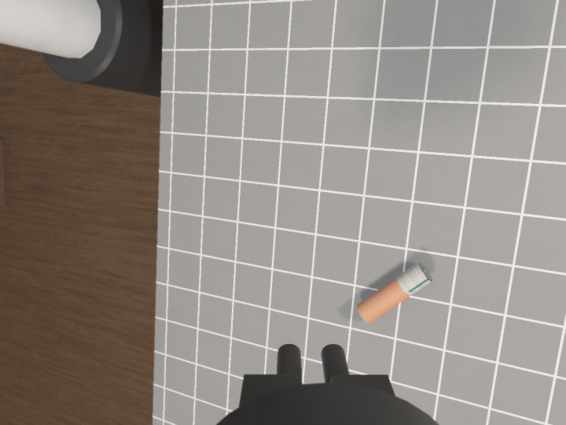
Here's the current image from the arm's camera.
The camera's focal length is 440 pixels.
Prompt: what depth is the battery at (394, 292) at
A. 0.130 m
B. 0.274 m
Response: B.

Prompt: Where along the depth axis is the surface at (58, 254), counting from the camera?
A. 1.043 m
B. 1.722 m
Response: B.

Prompt: Compute the depth of the surface at (545, 318) in camera coordinates.
A. 0.059 m
B. 0.123 m
C. 0.028 m
D. 0.256 m
Response: D.

Prompt: What depth does the camera see the surface at (96, 212) at?
A. 2.535 m
B. 1.617 m
C. 3.975 m
Response: B.

Prompt: Find the depth of the surface at (433, 190).
A. 0.518 m
B. 0.271 m
Response: B.

Prompt: What depth would a depth sensor at the camera report for the surface at (495, 95)?
A. 0.154 m
B. 0.251 m
Response: B.

Prompt: I want to know how far the surface at (175, 206) is from the camera.
A. 0.568 m
B. 0.348 m
Response: B.

Prompt: depth from camera for the surface at (376, 126)
A. 0.132 m
B. 0.279 m
Response: B.

